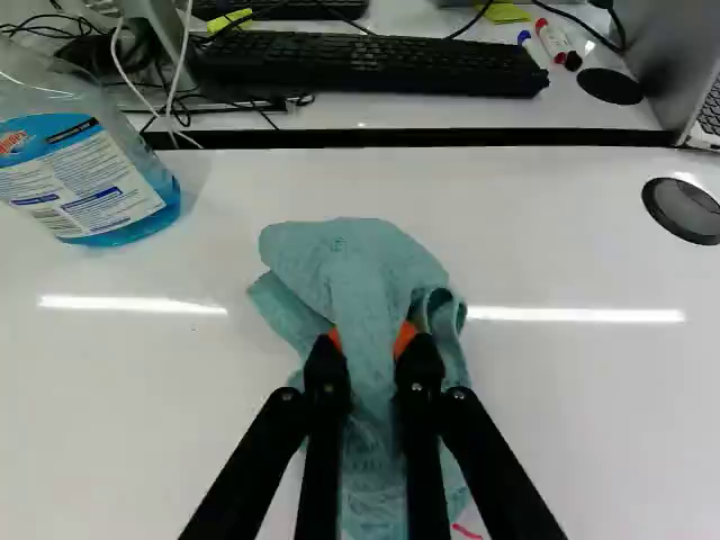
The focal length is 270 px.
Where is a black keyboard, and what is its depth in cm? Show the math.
Location: (298, 61)
Endpoints: (197, 57), (545, 70)
Apparent size = sqrt((545 - 197)^2 + (70 - 57)^2) = 348 px
True size ≈ 44.3 cm
Depth = focal length * true size / apparent size = 270 * 44.3 / 348 = 34.4 cm
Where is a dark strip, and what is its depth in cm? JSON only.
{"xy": [548, 135], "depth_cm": 32.5}
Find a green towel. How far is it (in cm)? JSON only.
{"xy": [358, 276], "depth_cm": 12.7}
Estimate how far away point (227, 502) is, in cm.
8.4
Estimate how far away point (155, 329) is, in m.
0.217
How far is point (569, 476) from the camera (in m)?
0.171
